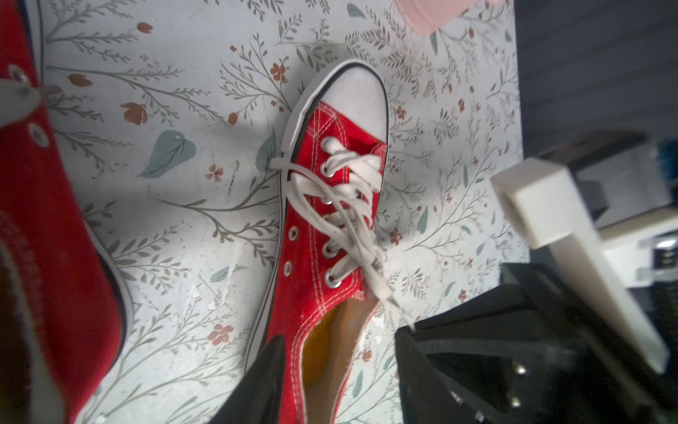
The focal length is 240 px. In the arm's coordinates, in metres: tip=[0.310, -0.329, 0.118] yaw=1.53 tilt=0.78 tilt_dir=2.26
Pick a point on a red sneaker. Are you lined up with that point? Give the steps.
Red sneaker: pixel (328, 270)
Spot straight below the gripper: (289, 310)
Gap right in the image ~ 0.018 m
Gap up in the image ~ 0.021 m
Image right, in the arm's axes = (cos(yaw), sin(yaw)) = (cos(1.53), sin(1.53)) = (0.041, 0.999)
Image up, in the arm's axes = (-sin(yaw), cos(yaw)) = (-0.999, 0.041)
Move = gap right * image right + gap up * image up = 0.018 * (0.041, 0.999) + 0.021 * (-0.999, 0.041) = (-0.020, 0.019) m
New position = tip + move = (0.310, -0.329) + (-0.020, 0.019) = (0.290, -0.310) m
Distance to move = sqrt((-0.020)**2 + 0.019**2) = 0.028 m
Lined up (within 0.02 m)? 0.028 >= 0.02, so no
